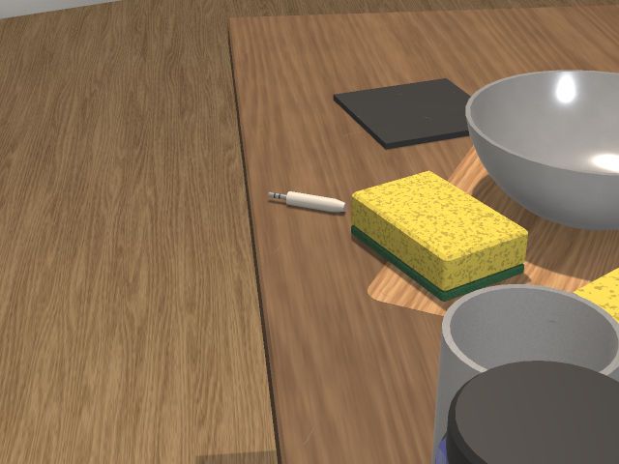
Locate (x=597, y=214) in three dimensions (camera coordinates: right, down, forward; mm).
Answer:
(168, -10, 619)

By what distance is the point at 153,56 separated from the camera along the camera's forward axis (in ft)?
9.869

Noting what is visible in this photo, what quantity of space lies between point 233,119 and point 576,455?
2.353 meters

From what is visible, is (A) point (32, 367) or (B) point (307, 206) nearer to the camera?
(B) point (307, 206)

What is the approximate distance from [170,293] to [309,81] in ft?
3.594

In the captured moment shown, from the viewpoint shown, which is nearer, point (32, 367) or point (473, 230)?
point (473, 230)

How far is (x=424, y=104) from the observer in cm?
82.7

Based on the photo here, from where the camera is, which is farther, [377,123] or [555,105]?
[377,123]

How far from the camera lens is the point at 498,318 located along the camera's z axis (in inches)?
17.20

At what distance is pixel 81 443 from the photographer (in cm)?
156.6

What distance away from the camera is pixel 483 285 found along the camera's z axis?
601 millimetres

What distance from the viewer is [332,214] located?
681mm

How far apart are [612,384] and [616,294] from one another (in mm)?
219

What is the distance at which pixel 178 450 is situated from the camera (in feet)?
5.089

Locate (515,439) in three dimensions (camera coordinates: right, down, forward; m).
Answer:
(0.060, 0.061, 0.311)

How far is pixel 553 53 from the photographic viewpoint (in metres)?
0.944

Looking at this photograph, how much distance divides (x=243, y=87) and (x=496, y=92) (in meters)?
0.241
